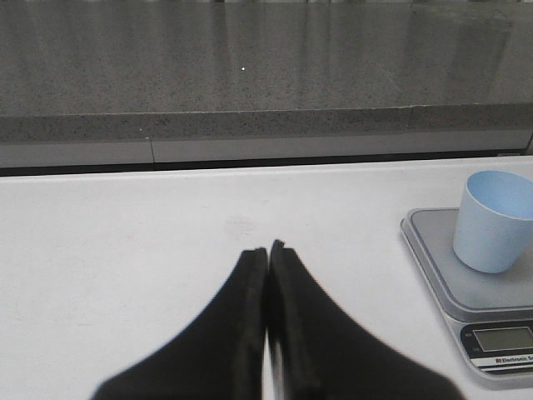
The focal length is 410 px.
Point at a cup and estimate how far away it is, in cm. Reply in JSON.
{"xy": [493, 235], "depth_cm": 37.6}
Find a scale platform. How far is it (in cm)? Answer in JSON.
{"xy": [485, 307], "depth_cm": 37.9}
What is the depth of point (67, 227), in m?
0.505
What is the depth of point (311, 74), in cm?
66.6
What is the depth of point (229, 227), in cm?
51.2
